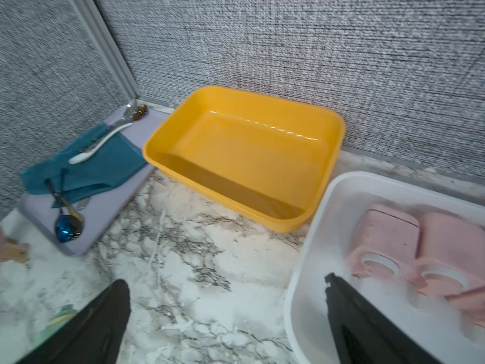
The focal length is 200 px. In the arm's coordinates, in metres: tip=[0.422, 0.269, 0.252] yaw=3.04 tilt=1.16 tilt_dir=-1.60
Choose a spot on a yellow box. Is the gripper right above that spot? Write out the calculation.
Yellow box: pixel (249, 148)
Spot straight below the gripper: (257, 335)
Offset right in the picture ~ 0.010 m (as if seen from straight overhead; perspective puts the point's pixel left of the landing spot)
Offset up in the picture ~ 0.324 m
Picture right, in the arm's axes = (cos(yaw), sin(yaw)) = (cos(3.04), sin(3.04)) = (-0.995, 0.101)
Picture up, in the arm's axes = (-sin(yaw), cos(yaw)) = (-0.101, -0.995)
Move = offset right * picture right + offset up * picture up = 0.010 * (-0.995, 0.101) + 0.324 * (-0.101, -0.995) = (-0.043, -0.321) m
Target = tip + move = (0.422, 0.269) + (-0.043, -0.321) = (0.379, -0.052) m
Length of the move = sqrt((-0.043)**2 + (-0.321)**2) = 0.324 m
Lined up (within 0.02 m)? 0.324 >= 0.02, so no
